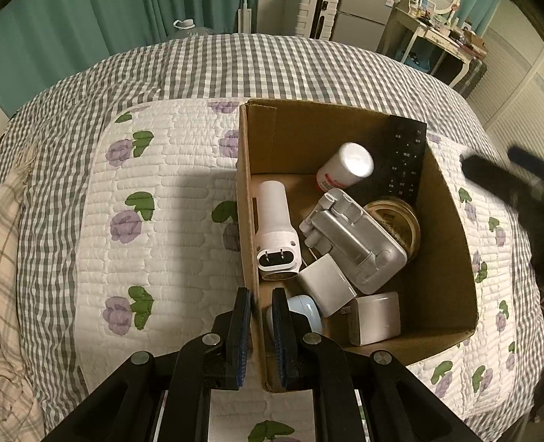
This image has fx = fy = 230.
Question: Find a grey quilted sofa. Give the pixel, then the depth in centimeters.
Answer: The camera can't see the grey quilted sofa from here.

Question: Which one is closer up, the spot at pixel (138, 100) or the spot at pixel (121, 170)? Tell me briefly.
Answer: The spot at pixel (121, 170) is closer.

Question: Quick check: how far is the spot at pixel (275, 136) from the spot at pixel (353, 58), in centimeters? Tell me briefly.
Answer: ~37.4 centimeters

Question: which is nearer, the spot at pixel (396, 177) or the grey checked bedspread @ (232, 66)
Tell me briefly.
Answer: The spot at pixel (396, 177) sits closer.

